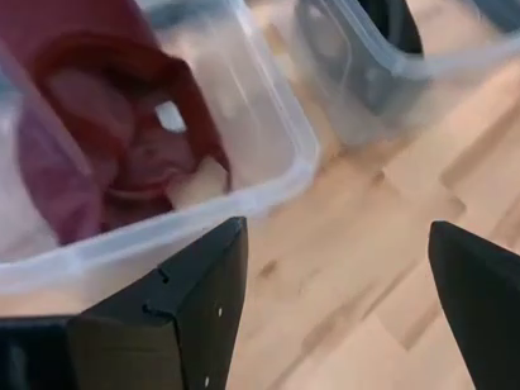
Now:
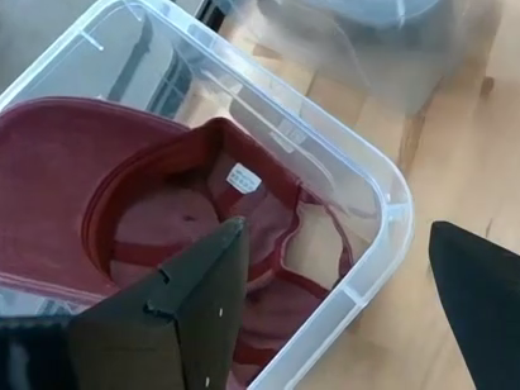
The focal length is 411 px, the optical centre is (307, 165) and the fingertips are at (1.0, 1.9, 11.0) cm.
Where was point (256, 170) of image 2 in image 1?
[185, 117]
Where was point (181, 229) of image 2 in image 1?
[104, 117]
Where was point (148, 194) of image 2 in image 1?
[88, 70]
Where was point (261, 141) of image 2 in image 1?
[209, 97]
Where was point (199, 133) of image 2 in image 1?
[163, 59]
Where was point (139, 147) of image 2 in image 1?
[117, 31]
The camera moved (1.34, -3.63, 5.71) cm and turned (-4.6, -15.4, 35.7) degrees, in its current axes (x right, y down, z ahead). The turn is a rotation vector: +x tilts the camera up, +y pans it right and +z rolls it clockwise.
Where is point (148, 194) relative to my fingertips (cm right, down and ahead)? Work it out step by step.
Same point in image 1: (88, 70)
Lens distortion: small
With the camera's turn undone = (88, 70) rotated by (4.6, 15.4, -35.7) degrees = (186, 150)
Disparity in y = 150 - 194 = -44 px
Pixels from centre = 150 - 165 = -15 px
Depth = (focal length * move down - pixels from centre * move ahead) / disparity = (411 * (-3.63) - (-15) * 5.71) / (-44) = (-1491.93 - (-85.65)) / (-44) = -1406.28 / (-44) = 32.0 cm
Right of the camera = (x - centre x) * depth / focal length = (148 - 307) * 32.0 / 411 = -12.4 cm
Down from the camera = (y - centre y) * depth / focal length = (194 - 165) * 32.0 / 411 = 2.3 cm
From the fingertips = (right, down, depth) - fingertips = (-12.4, 2.3, 32.0) - (1.0, 1.9, 11.0) = (-13.4, 0.4, 21.0) cm
If I closed now, would that point be between the fingertips? no
